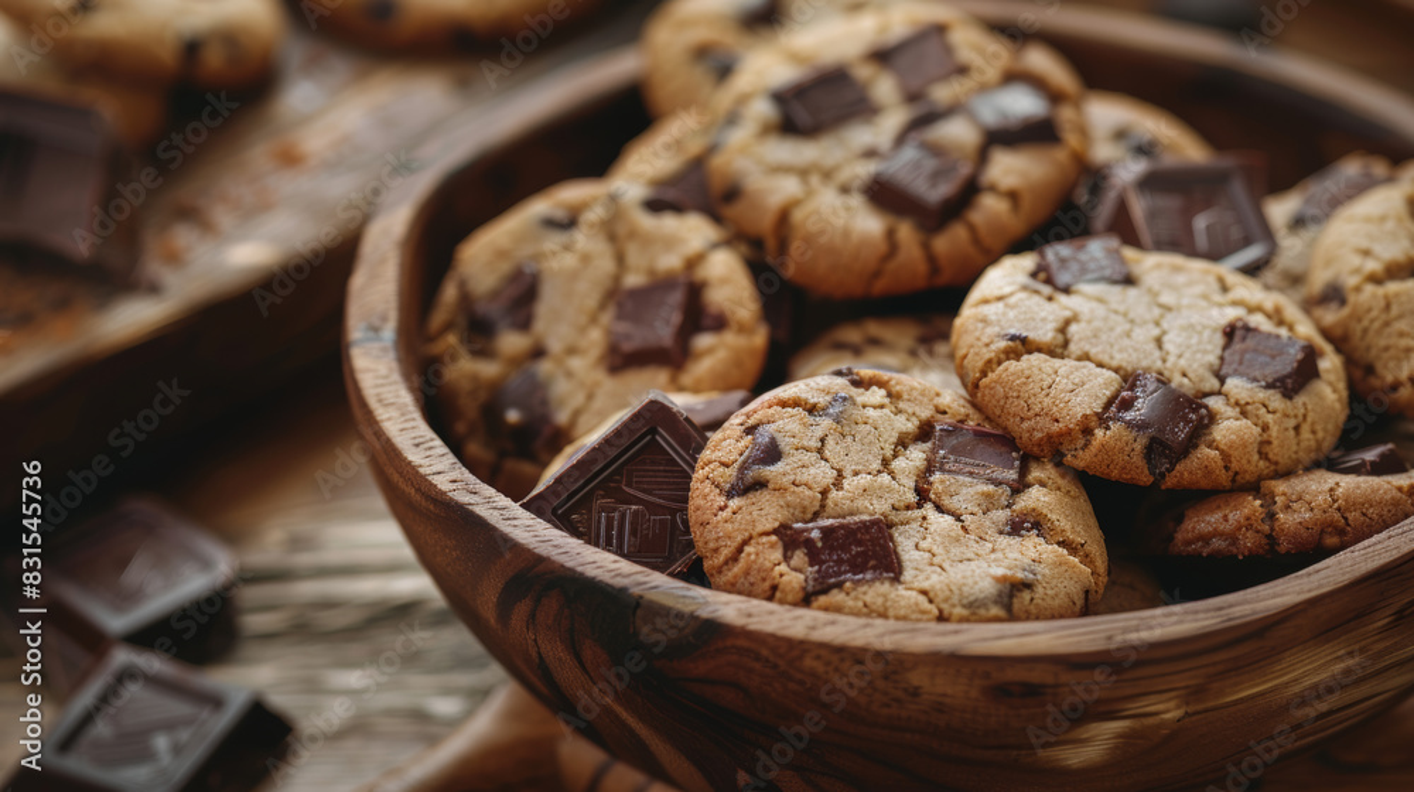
The longest visible dimension of the chocolate chip in cookie located at (839, 552) is 0.017 m.
The z-distance from the camera to the chocolate chip cookie located at (891, 508) is 0.212 m.
Taking its longest dimension, the chocolate chip cookie located at (891, 508) measures about 0.064 m.
Of the embossed chocolate piece located at (1188, 212) and the chocolate chip in cookie located at (839, 552), the more distant from the viewpoint is the embossed chocolate piece.
